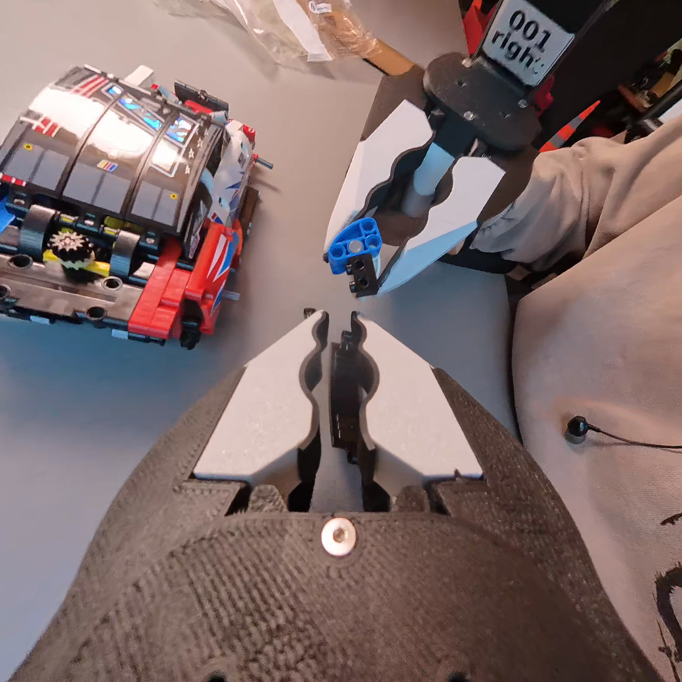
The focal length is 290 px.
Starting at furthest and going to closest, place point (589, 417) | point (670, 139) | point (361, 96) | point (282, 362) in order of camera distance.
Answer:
point (361, 96)
point (670, 139)
point (589, 417)
point (282, 362)

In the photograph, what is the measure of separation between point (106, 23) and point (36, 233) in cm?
32.5

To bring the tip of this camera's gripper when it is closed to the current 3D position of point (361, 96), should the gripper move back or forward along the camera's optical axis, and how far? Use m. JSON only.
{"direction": "forward", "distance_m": 0.287}

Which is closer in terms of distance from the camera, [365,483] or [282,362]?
[282,362]

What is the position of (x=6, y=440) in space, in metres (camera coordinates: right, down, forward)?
(-0.150, 0.044, 0.128)

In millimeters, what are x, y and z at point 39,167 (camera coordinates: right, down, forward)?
(-132, -76, 125)

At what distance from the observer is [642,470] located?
185mm

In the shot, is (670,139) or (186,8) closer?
(670,139)

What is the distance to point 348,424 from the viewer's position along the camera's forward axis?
18.7cm

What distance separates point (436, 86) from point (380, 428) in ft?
0.61

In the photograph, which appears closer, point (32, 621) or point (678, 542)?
point (32, 621)

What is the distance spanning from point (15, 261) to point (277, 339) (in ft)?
0.42

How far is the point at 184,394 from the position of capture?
0.539 ft

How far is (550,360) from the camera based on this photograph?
248mm

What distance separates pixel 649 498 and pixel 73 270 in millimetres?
342

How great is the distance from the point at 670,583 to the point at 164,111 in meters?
0.39

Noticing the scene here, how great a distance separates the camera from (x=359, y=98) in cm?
43.5

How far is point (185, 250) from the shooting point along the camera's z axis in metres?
0.14

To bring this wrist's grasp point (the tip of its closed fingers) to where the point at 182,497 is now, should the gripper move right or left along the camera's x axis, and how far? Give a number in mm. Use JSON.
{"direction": "left", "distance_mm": 33}

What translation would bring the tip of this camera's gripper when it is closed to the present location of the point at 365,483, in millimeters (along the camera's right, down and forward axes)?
(15, 104, 27)

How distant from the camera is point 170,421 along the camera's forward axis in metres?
0.16

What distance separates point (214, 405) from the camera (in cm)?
8.1

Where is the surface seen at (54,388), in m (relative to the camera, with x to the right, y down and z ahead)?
(-0.143, 0.024, 0.143)

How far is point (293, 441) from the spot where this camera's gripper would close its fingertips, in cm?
9.1

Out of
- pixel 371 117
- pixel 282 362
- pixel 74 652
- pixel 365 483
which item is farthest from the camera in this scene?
pixel 365 483

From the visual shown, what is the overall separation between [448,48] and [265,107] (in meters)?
0.65

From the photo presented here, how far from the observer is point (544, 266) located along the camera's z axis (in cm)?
36.1
